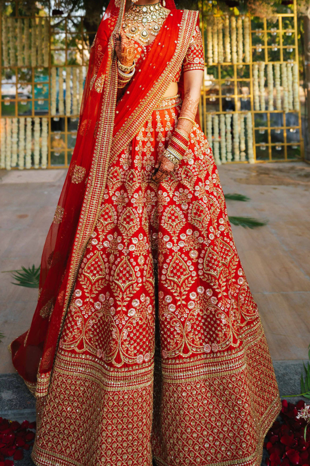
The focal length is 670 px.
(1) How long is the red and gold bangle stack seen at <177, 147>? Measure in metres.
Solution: Approx. 0.12 metres
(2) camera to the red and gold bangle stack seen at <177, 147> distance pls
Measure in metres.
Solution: Approx. 2.63 metres
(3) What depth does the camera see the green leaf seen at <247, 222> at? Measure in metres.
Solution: Approx. 4.69 metres
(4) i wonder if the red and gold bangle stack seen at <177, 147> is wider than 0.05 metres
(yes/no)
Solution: Yes
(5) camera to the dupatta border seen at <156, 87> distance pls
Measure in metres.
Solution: Approx. 2.66 metres
